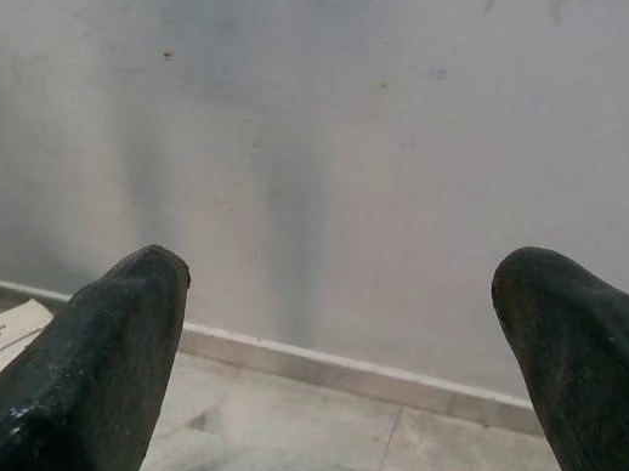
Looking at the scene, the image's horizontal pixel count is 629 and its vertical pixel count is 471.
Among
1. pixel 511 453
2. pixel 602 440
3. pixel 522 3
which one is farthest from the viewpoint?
pixel 511 453

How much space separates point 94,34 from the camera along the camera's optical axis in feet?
2.660

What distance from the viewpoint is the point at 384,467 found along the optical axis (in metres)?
0.928

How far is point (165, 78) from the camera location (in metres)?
0.813

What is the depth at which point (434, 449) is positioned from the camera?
0.965 meters

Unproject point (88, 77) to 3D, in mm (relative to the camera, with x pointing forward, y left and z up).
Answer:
(840, 387, 271)

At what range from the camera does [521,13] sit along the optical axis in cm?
64.1

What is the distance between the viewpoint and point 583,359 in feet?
0.236

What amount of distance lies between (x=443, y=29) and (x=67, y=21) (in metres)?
0.604

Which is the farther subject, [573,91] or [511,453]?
[511,453]

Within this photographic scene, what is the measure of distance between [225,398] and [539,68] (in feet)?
2.725

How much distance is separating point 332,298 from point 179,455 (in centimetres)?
41.5

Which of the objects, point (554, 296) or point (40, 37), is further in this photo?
point (40, 37)

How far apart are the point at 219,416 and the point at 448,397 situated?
1.542 ft

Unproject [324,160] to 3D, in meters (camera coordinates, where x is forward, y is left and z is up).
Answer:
(0.817, -0.017, 0.123)

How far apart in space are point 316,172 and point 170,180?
272 mm

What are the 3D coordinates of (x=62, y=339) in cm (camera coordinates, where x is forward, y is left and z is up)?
(6.4, 3.3, -1.4)

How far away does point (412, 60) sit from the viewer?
2.299 ft

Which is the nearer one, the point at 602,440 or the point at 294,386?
the point at 602,440

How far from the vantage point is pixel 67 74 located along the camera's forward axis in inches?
33.24

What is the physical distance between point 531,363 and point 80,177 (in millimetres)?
978

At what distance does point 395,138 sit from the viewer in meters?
0.771

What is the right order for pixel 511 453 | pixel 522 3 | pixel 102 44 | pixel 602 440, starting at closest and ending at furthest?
pixel 602 440, pixel 522 3, pixel 102 44, pixel 511 453
